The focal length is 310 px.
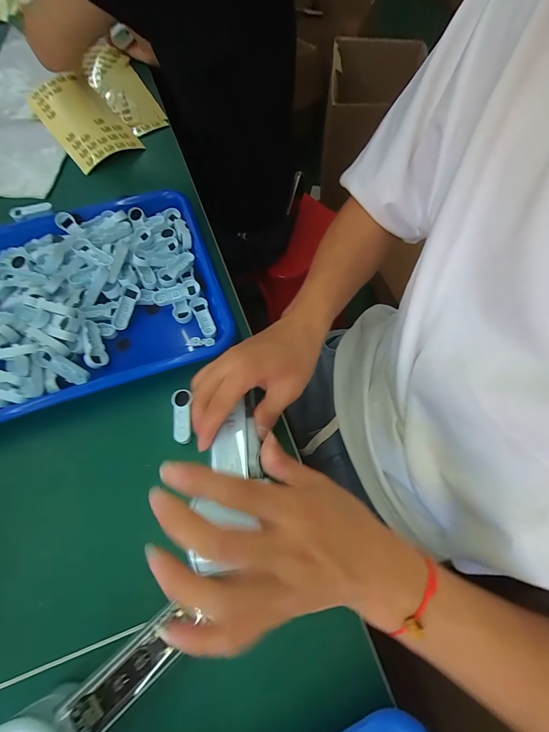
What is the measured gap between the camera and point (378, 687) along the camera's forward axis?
21.9 cm

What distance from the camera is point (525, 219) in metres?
0.172

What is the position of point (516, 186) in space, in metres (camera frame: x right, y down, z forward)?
(0.137, -0.102, 0.174)

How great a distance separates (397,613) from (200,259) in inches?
14.29

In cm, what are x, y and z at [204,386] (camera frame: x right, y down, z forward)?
(-5.6, 1.6, 24.7)

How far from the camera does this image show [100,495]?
0.887 feet

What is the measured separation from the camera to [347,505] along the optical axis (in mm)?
193

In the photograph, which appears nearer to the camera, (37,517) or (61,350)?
(37,517)

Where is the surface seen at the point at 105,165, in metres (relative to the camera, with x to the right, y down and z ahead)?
(-0.238, -0.283, 0.433)

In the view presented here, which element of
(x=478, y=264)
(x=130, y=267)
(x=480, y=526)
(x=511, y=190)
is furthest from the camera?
(x=130, y=267)

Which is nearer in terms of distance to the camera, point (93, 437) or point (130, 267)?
point (93, 437)

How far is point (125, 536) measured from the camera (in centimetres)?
26.4

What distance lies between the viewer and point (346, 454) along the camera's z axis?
14.29 inches

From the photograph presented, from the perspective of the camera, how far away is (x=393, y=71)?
57.13 inches

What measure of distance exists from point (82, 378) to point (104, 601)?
19.0cm

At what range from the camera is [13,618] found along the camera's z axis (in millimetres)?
220

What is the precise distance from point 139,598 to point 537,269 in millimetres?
355

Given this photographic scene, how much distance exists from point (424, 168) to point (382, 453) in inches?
10.41

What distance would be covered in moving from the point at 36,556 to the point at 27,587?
0.79 inches

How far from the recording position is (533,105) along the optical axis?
161 mm

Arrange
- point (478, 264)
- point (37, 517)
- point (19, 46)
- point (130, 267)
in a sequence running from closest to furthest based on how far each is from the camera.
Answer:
point (478, 264)
point (37, 517)
point (130, 267)
point (19, 46)

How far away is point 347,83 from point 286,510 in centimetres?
184.7
